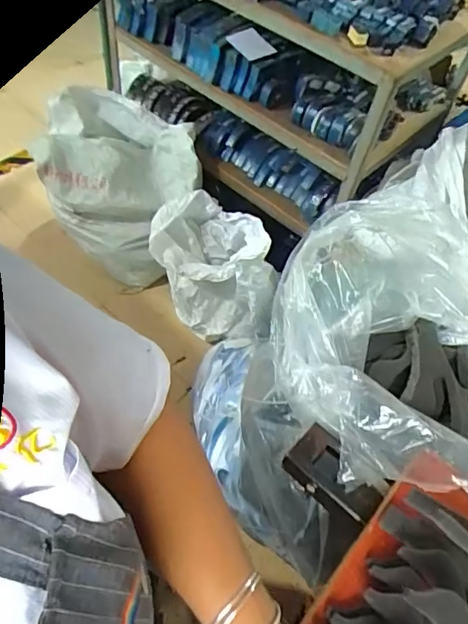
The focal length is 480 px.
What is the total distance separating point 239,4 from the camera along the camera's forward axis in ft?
3.512

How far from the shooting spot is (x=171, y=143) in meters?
1.445

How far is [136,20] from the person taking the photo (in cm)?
138.6

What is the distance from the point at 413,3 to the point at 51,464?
1.355m

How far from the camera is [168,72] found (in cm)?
142.5

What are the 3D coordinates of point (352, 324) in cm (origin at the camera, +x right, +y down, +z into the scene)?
(15.3, 1.7, 62.1)

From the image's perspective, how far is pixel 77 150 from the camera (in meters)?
1.439

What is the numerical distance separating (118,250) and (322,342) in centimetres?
113.5

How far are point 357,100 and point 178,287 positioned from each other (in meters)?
0.800

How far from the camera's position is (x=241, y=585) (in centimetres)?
37.3

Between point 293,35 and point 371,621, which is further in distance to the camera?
point 293,35

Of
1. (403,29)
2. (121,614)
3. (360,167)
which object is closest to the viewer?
(121,614)

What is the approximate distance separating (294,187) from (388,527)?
124.4 centimetres

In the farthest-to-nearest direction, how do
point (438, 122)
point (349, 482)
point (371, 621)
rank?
point (438, 122) → point (349, 482) → point (371, 621)

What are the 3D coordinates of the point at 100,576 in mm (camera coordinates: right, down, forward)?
(-66, 131, 240)

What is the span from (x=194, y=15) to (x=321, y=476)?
3.594 ft

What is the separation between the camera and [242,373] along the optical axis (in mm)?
1255

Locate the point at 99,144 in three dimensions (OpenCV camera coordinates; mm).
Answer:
(-400, -498, 1435)

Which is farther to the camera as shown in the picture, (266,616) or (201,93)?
(201,93)

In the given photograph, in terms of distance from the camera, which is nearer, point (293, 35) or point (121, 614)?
point (121, 614)

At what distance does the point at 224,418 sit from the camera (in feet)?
3.795

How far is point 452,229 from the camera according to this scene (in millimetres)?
610

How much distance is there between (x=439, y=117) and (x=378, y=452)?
1.411m
